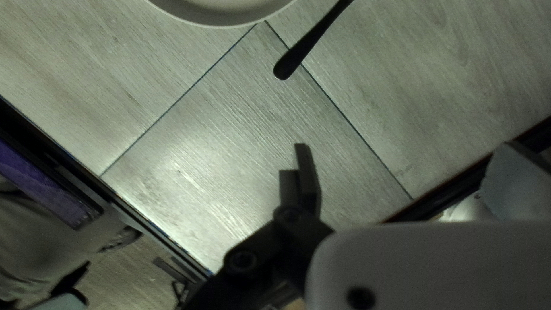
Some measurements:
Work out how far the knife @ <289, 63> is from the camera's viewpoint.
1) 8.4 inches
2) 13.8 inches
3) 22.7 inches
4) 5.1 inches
2)
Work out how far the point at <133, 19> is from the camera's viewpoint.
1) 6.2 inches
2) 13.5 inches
2)
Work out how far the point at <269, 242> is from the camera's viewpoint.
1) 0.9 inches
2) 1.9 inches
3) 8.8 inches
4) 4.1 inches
4)
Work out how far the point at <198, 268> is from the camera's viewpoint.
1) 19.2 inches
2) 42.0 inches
1)
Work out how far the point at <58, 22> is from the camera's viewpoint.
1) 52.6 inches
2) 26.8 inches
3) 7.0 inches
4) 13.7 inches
4)
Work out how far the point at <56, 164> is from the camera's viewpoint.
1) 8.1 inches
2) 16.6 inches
2)
